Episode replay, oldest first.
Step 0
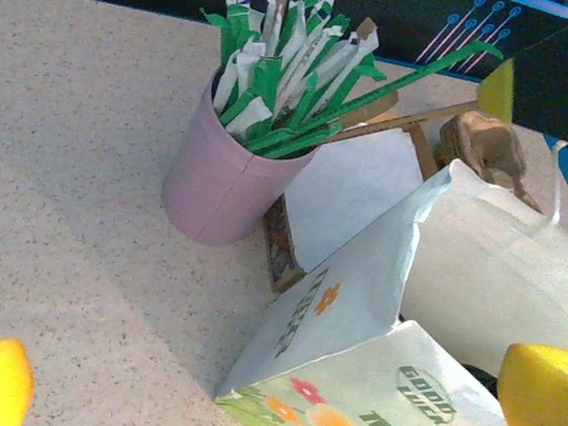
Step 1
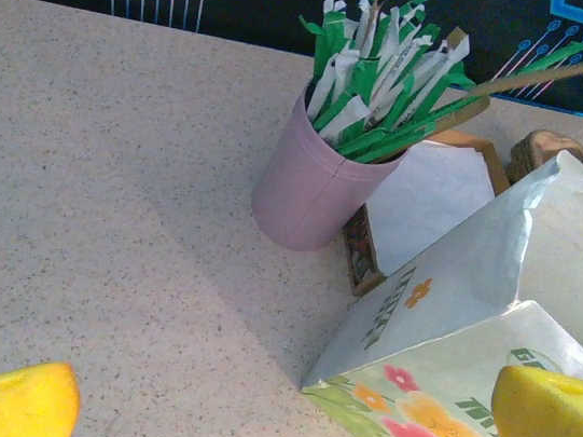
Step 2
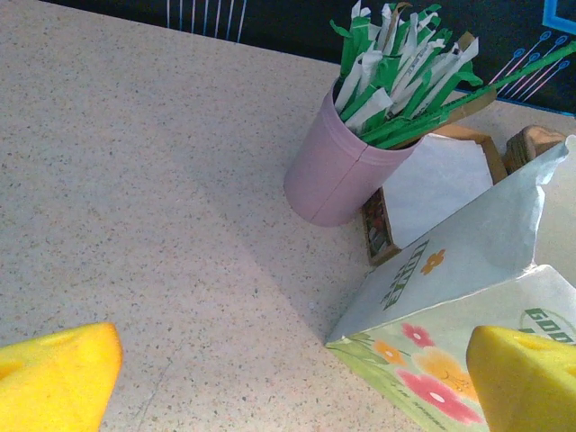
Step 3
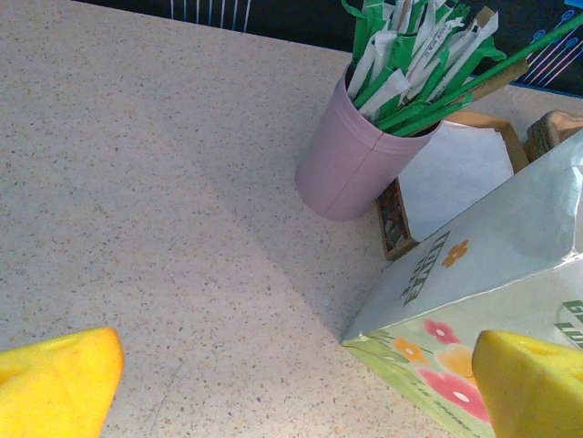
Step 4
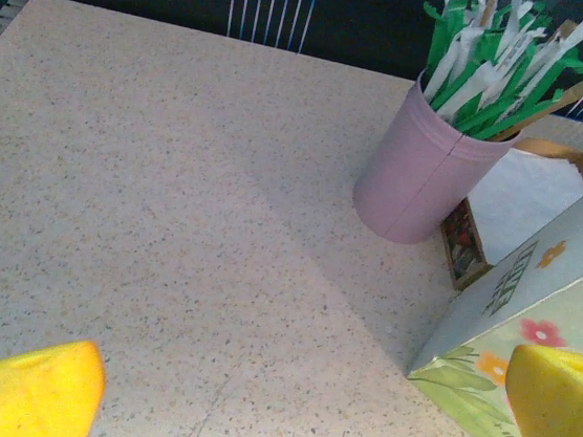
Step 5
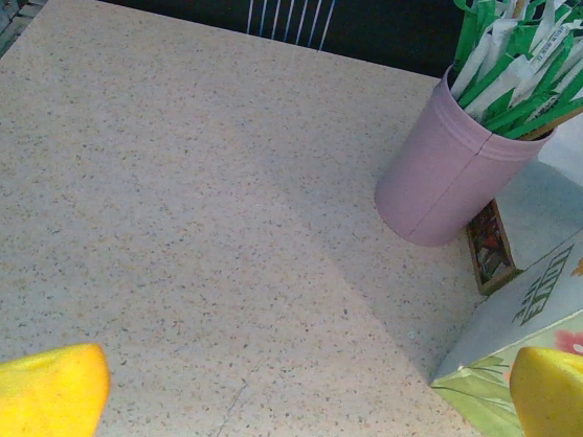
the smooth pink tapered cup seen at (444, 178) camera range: 35.4 cm
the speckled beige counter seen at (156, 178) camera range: 40.8 cm
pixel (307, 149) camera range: 47.5 cm
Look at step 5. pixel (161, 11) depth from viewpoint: 58.1 cm
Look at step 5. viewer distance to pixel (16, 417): 6.8 cm
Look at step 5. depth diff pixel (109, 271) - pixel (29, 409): 27.4 cm
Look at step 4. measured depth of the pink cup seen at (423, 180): 37.0 cm
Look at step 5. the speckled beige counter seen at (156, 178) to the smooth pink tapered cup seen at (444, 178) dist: 27.4 cm
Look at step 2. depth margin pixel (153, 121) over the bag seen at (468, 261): 23.4 cm
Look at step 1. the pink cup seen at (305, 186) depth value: 36.6 cm
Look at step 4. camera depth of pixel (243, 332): 34.9 cm
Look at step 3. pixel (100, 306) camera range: 32.4 cm
